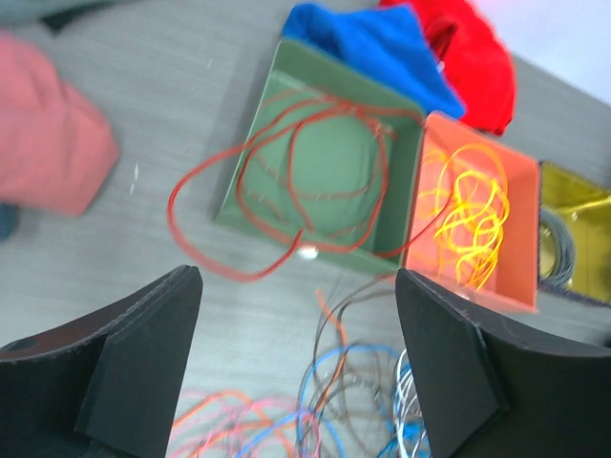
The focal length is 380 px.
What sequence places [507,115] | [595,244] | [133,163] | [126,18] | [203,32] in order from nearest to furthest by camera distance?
[133,163] → [126,18] → [203,32] → [507,115] → [595,244]

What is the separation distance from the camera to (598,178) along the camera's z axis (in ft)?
2.056

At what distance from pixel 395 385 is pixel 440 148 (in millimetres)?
300

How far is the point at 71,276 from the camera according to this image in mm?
318

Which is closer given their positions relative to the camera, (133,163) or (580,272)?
(133,163)

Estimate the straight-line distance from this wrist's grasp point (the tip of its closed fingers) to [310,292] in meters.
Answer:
0.252

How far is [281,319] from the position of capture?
14.95 inches

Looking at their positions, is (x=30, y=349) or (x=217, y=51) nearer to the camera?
(x=30, y=349)

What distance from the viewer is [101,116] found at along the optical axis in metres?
0.333

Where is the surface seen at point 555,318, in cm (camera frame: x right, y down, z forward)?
(35.4, 12.4, 52.8)

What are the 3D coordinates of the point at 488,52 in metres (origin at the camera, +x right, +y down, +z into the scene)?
(0.244, -0.239, 0.497)

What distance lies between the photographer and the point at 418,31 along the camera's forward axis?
1.475 ft

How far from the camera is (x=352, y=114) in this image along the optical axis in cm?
45.6

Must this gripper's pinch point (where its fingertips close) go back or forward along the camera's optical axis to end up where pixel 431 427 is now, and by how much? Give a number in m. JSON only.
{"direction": "back", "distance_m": 0.041}

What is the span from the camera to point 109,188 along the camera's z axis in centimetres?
34.2

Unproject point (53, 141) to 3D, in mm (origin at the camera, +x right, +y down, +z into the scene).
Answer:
(-194, -69, 285)

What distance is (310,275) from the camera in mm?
400

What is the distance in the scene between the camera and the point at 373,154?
18.07 inches

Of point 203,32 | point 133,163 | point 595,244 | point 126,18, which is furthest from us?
point 595,244

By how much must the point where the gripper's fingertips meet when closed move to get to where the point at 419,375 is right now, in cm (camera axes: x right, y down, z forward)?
(4.0, 2.8, -2.9)

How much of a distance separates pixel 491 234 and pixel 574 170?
24.1 centimetres

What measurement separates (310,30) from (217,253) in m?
0.271

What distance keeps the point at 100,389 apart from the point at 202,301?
0.943ft

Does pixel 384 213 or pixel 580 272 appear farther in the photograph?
pixel 580 272

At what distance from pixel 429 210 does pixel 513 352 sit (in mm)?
426

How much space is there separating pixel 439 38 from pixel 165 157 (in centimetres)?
35.3

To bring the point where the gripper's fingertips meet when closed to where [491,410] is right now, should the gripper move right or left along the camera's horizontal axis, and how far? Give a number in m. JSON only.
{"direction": "right", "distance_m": 0.041}
